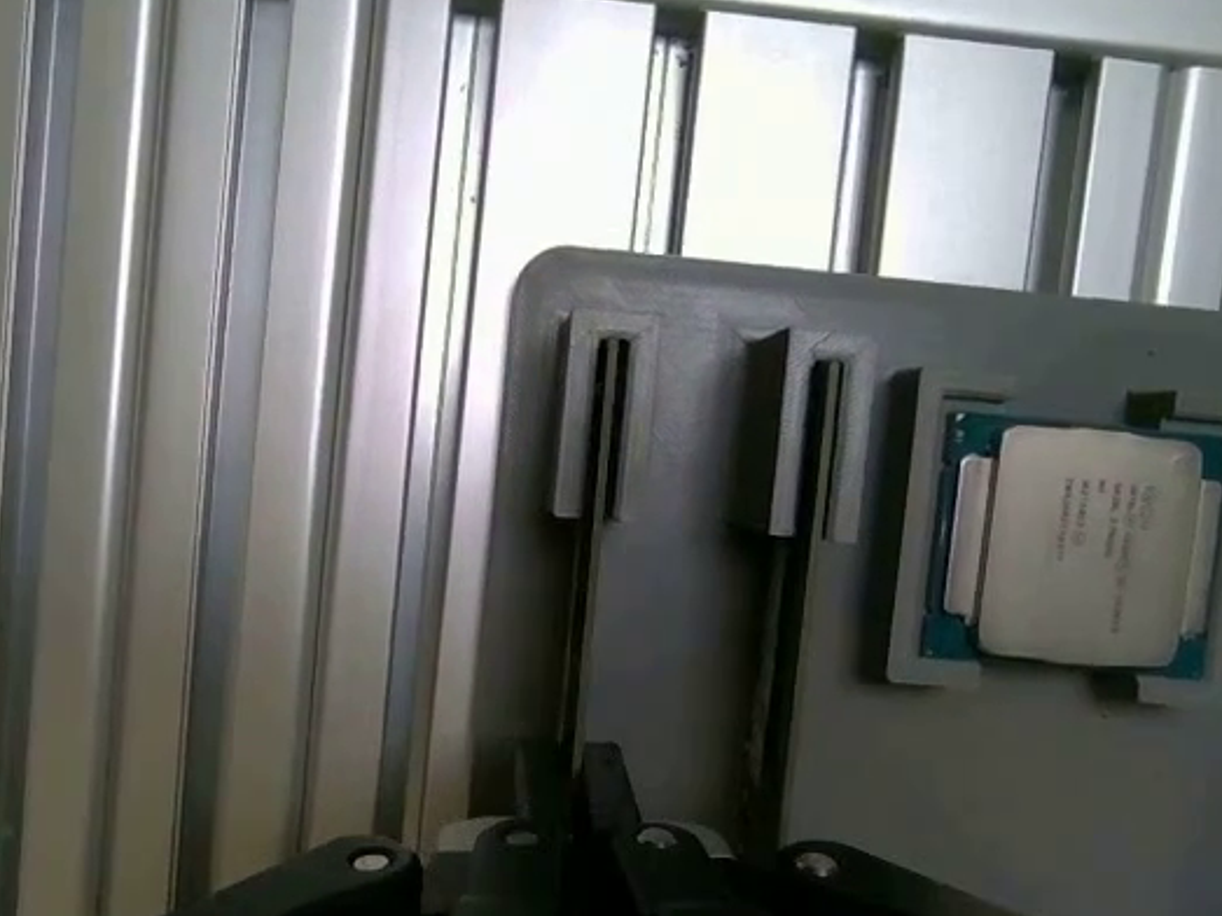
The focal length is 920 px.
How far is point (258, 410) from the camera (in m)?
0.180
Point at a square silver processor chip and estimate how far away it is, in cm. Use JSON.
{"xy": [1085, 580], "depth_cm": 16.3}
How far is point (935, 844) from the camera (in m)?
0.178
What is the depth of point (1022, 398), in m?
0.175
